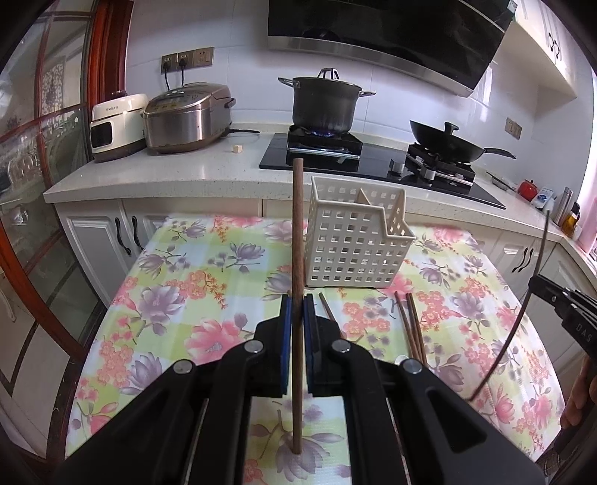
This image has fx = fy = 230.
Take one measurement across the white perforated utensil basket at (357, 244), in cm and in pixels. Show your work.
Physical span ≈ 16.2 cm
Opposite edges: (356, 286), (365, 182)
Apparent span = √((365 − 356)² + (286 − 182)²) = 104 px
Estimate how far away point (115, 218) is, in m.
0.487
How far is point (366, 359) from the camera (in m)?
0.072
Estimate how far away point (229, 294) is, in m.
0.326
